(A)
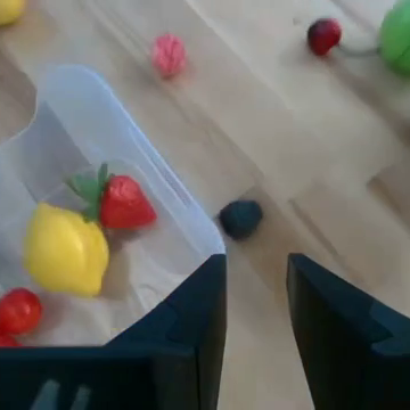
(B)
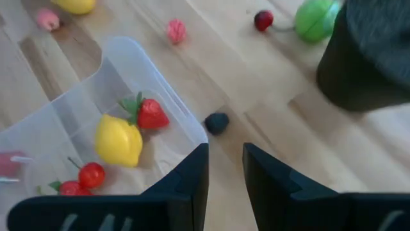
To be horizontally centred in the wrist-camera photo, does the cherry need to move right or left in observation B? Right.
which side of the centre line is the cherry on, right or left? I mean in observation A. Left.
